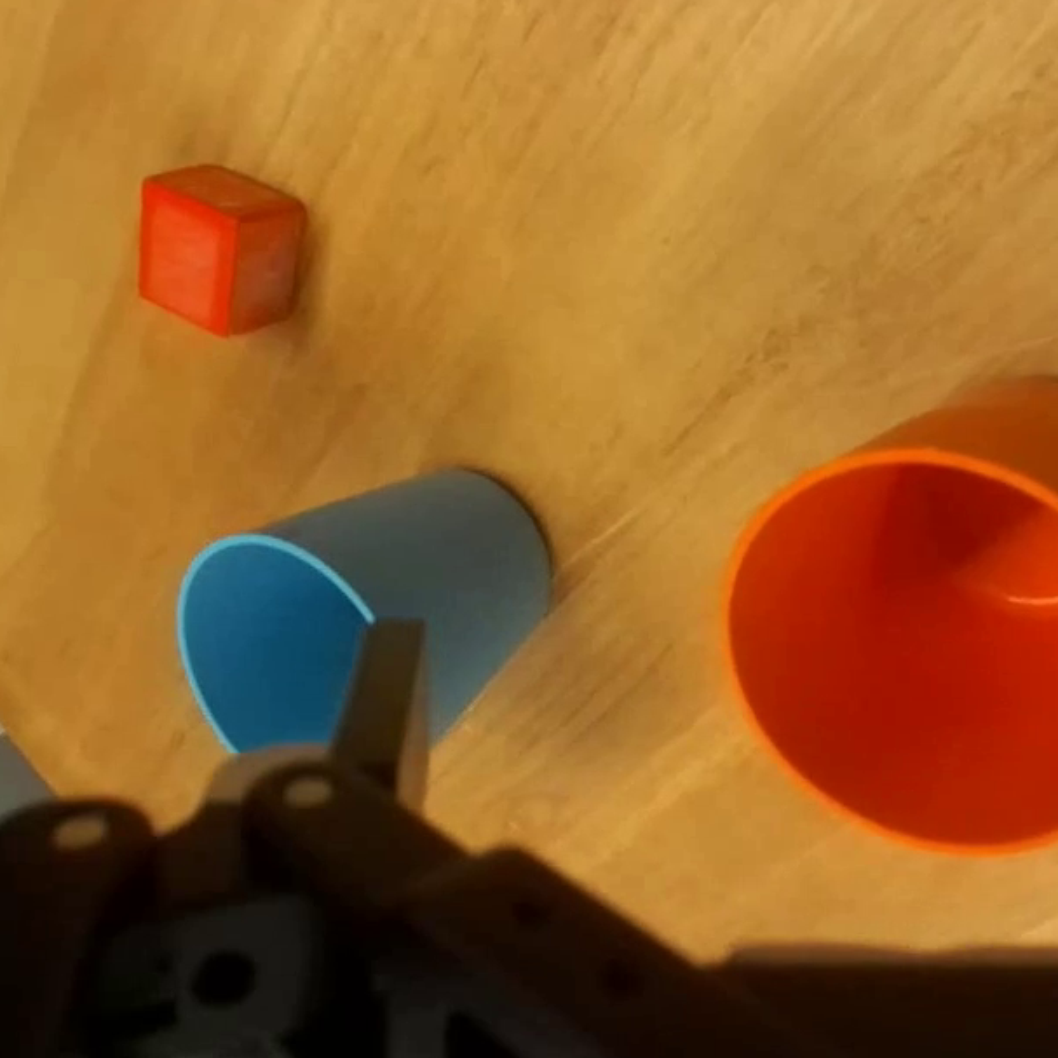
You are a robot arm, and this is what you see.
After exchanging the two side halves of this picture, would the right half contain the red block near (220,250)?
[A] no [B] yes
B
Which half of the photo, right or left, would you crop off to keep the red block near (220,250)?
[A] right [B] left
A
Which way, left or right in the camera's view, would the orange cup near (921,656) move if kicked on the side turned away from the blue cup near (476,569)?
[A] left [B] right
A
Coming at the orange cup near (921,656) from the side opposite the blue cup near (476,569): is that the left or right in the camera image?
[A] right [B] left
A
